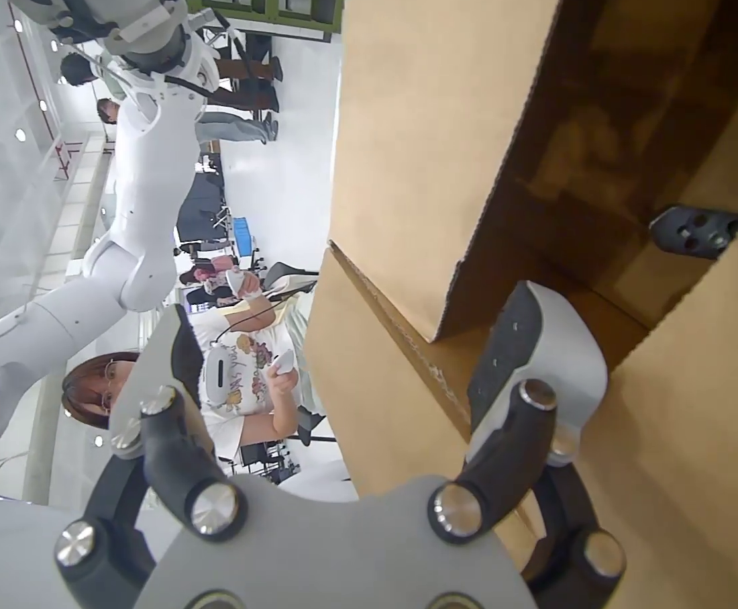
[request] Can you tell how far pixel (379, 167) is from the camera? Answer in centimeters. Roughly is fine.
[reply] Around 17 cm
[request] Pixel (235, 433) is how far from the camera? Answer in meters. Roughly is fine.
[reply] Around 0.91 m
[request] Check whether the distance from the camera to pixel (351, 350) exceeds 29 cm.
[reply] No
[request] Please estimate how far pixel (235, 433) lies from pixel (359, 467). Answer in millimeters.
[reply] Around 819 mm
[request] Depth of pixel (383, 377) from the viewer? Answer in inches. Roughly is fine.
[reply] Around 8 in
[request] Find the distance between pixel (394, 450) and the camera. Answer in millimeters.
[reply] Around 197 mm
